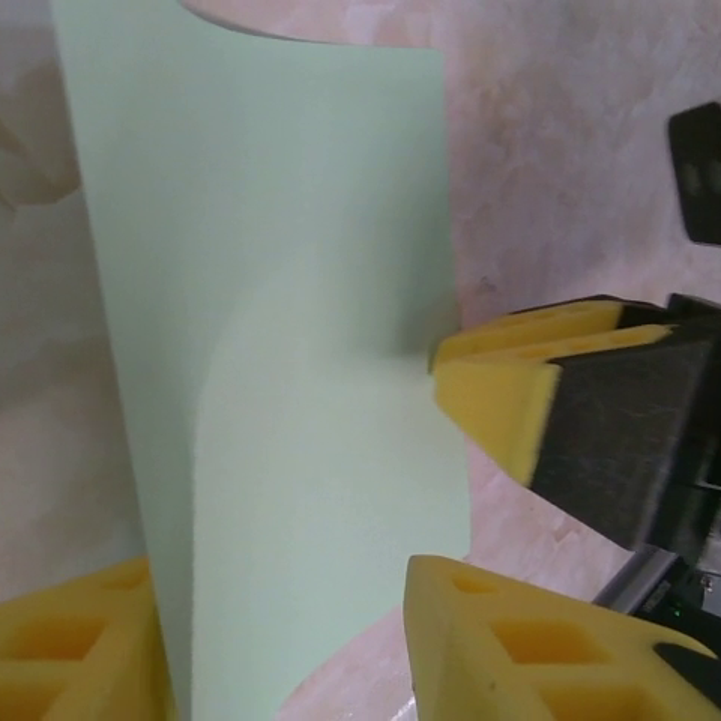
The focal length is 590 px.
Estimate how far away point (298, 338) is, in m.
0.172
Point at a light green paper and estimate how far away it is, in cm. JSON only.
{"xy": [266, 176], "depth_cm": 15.6}
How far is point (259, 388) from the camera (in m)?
0.166
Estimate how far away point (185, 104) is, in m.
0.138
